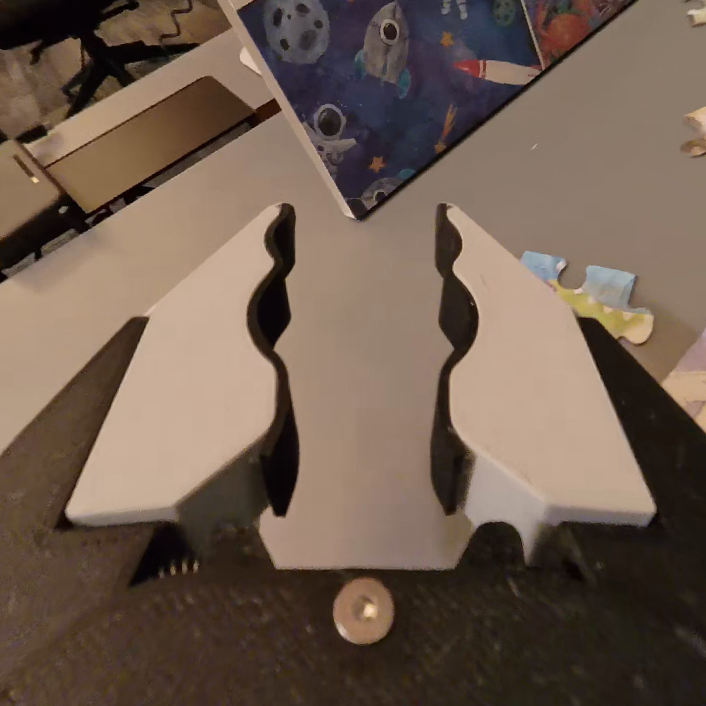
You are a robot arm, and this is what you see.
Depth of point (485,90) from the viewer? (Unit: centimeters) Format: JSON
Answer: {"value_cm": 26.0}
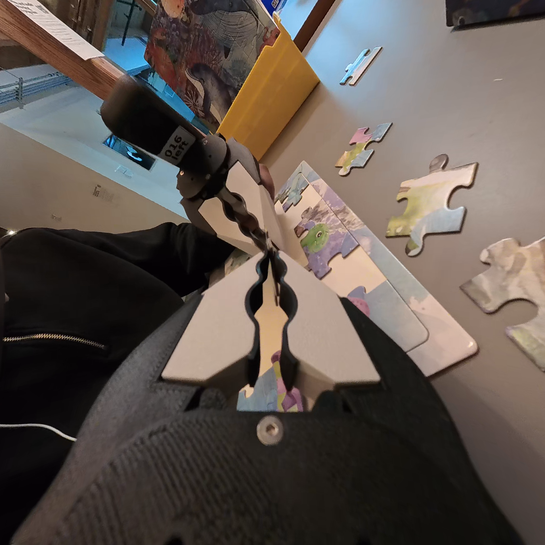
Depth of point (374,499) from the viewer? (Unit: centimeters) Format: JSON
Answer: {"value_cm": 4.1}
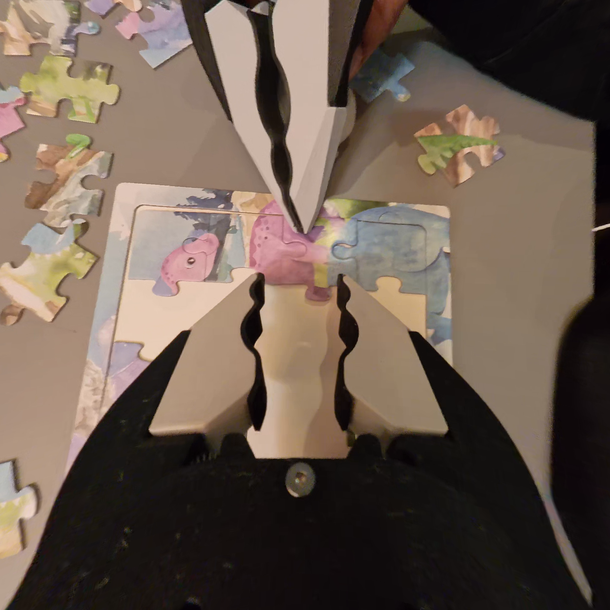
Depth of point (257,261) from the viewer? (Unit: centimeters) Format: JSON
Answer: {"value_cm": 16.2}
